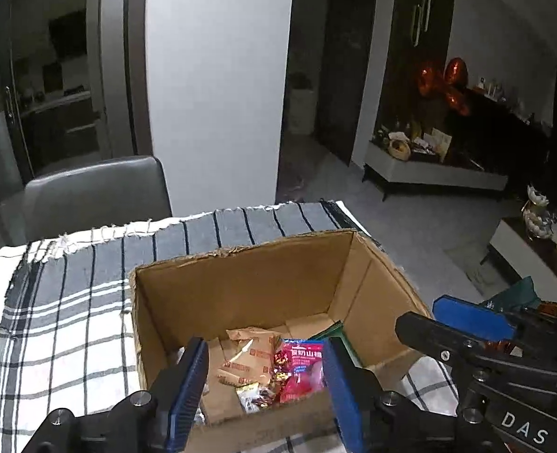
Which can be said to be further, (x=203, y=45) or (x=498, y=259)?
(x=498, y=259)

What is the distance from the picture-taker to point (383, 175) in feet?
7.42

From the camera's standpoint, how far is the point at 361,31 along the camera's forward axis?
221.5 cm

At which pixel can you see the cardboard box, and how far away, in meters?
(249, 280), 0.289 meters

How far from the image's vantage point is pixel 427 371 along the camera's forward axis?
323 mm

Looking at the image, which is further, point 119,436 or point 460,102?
point 460,102

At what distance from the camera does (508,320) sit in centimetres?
12.6

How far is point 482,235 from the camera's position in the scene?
2121 mm

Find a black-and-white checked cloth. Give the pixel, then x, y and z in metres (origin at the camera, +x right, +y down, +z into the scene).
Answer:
[47, 327], at (-0.353, 0.139, 0.315)

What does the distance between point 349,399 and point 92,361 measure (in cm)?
36.3

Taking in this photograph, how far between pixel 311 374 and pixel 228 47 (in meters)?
1.22

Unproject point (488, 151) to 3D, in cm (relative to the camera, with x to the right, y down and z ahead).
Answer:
(231.6, -93.6, 252.2)

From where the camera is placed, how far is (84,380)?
0.27m

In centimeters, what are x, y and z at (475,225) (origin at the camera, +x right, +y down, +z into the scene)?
(184.3, -7.9, 224.9)

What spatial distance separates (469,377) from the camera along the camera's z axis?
0.08 m

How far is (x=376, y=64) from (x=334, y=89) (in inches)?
31.12

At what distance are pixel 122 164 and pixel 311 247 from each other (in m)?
0.48

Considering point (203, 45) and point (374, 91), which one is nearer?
point (203, 45)

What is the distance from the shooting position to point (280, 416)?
0.16 metres
